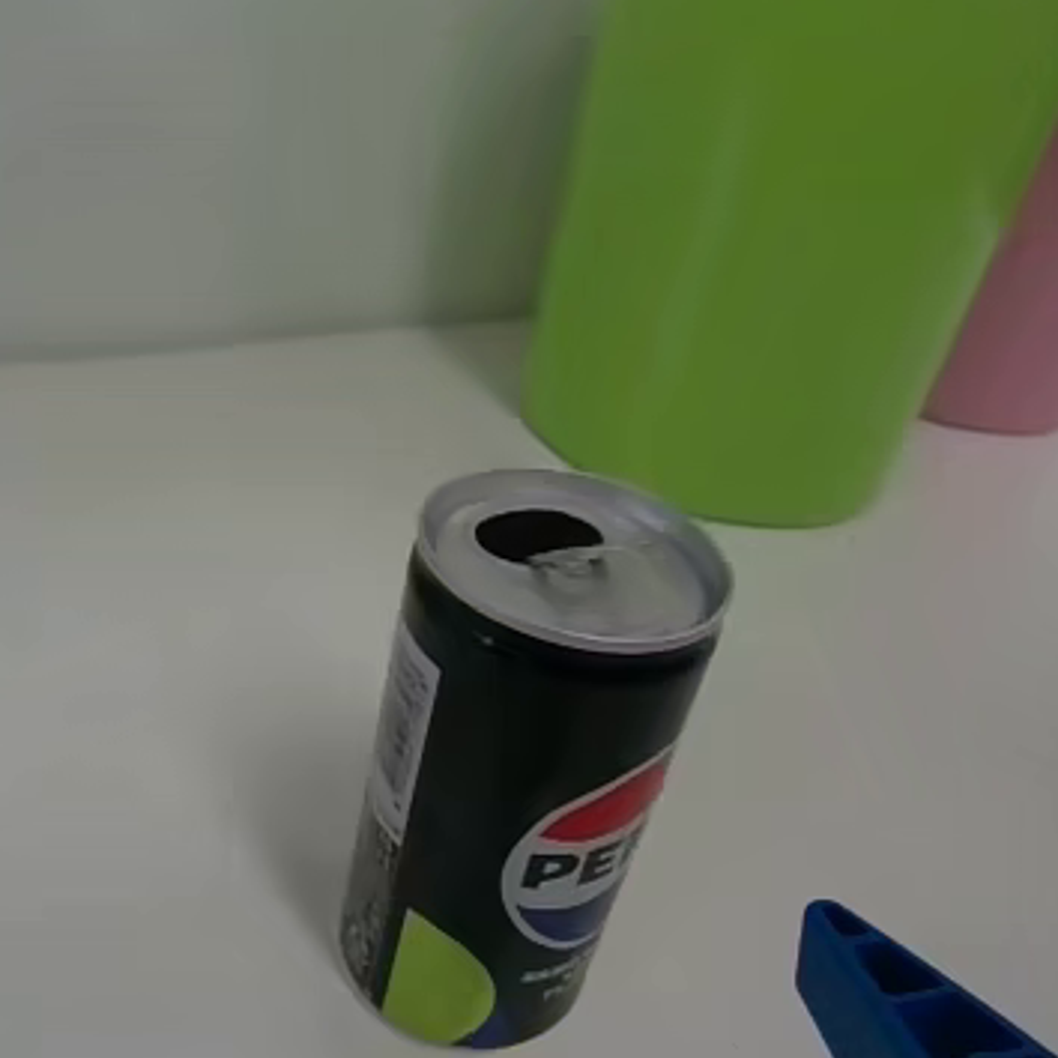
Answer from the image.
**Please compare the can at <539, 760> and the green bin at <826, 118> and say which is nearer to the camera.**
the can

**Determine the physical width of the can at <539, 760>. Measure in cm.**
around 4.9 centimetres

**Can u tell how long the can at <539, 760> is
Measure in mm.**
around 113 millimetres

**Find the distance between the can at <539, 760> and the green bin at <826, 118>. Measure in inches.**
around 10.1 inches

